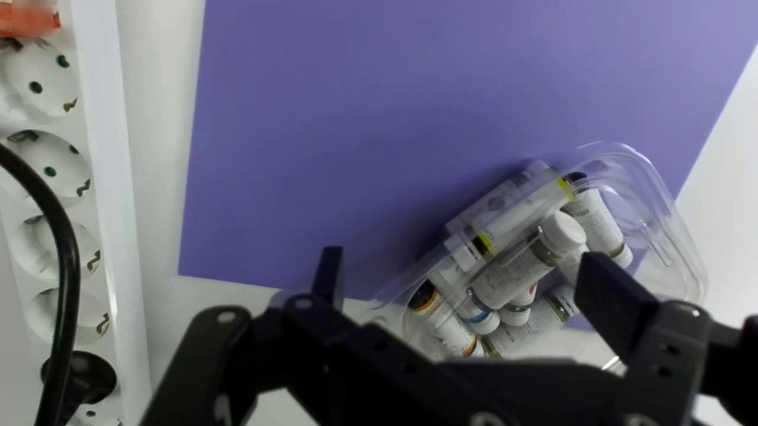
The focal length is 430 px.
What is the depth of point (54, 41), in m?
0.191
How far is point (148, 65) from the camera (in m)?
0.235
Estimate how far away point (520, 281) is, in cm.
25.6
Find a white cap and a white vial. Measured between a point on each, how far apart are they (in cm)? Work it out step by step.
White cap: pixel (564, 235), depth ≈ 23.5 cm
White vial: pixel (524, 264), depth ≈ 25.0 cm
Gap in the image plane ≈ 2.4 cm
Depth gap = 25.0 − 23.5 = 1.5 cm
Straight-line distance = √(gap in the image plane² + depth gap²) = √(2.4² + 1.5²) = 2.8 cm
